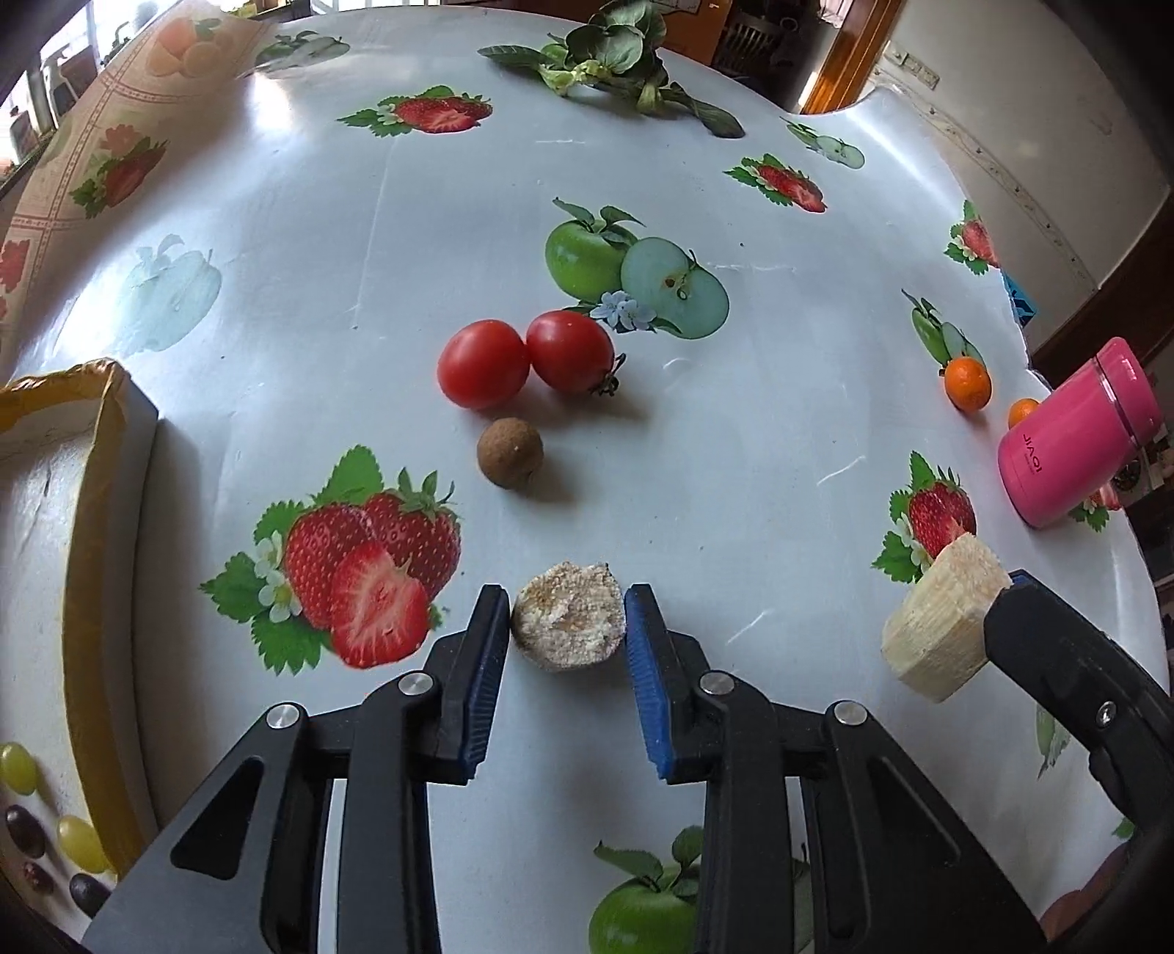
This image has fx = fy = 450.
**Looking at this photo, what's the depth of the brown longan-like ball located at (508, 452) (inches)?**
5.4 inches

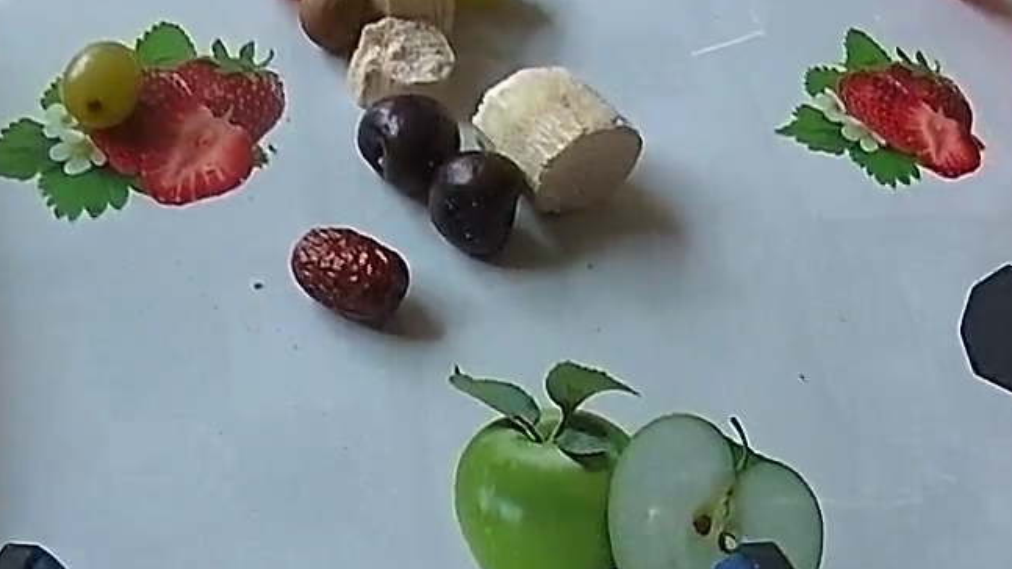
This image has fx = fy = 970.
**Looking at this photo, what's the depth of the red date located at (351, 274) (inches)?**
9.3 inches

